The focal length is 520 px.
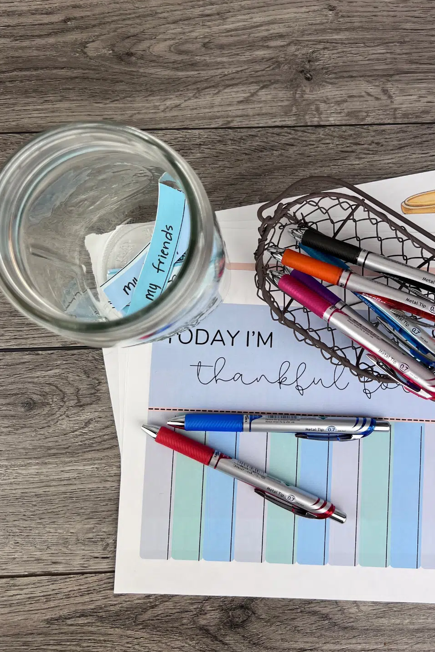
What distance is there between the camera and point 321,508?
430mm

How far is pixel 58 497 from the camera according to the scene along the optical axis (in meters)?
0.45

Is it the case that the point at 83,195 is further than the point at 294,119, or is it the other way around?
the point at 294,119

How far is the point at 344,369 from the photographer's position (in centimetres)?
44

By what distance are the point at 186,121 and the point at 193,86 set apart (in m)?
0.03

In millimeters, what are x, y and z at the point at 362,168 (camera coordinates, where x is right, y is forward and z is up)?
(122, 439, 132)

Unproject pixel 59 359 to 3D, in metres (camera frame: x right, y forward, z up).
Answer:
(-0.14, 0.45, -0.03)

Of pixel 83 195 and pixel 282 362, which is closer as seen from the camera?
pixel 83 195

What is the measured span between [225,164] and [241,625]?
0.39 metres

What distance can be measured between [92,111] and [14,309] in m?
0.18

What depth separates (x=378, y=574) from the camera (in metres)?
0.43

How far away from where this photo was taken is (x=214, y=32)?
447 mm

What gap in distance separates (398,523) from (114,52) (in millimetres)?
468

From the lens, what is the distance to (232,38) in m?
0.45

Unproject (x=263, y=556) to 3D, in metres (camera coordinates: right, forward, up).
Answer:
(0.04, 0.44, -0.19)

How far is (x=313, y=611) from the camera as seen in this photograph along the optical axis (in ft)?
1.44

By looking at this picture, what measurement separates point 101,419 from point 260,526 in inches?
6.4

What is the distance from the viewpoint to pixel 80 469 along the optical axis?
17.5 inches

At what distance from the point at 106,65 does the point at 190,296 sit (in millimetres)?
272

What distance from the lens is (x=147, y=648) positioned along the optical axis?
0.44 m

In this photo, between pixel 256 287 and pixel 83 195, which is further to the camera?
pixel 256 287
